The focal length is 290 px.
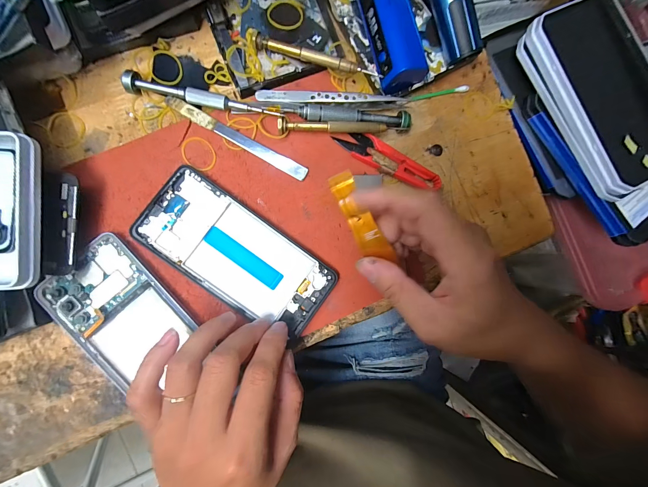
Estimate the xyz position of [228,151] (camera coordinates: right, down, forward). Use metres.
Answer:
(-0.081, -0.078, 0.242)

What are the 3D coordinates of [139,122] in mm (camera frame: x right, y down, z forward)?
(-154, -101, 240)

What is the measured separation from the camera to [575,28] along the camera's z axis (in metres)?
0.262

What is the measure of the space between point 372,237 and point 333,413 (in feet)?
0.741

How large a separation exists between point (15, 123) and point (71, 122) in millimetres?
42

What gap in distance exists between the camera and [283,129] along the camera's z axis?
0.779 feet

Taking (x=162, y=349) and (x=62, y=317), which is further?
(x=62, y=317)

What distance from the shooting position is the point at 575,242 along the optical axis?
30.4 cm

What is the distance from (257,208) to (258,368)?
0.412 feet

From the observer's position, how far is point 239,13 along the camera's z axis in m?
0.246

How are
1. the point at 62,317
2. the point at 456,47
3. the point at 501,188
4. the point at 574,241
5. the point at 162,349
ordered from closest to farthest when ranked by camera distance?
the point at 162,349 → the point at 62,317 → the point at 456,47 → the point at 501,188 → the point at 574,241

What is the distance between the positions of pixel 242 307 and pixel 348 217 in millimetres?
115

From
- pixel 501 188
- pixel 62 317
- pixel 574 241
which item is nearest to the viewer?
pixel 62 317

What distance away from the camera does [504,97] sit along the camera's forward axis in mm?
273

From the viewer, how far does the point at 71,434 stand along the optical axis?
225 millimetres

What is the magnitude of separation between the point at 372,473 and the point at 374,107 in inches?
12.72

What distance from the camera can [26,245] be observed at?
0.184 metres

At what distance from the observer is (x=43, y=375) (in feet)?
0.739

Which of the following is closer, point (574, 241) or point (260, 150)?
point (260, 150)

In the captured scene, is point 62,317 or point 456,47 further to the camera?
point 456,47

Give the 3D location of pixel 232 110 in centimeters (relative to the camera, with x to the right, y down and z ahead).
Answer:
(-7.7, -11.1, 24.0)

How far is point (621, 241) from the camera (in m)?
0.269

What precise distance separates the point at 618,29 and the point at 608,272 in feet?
0.777
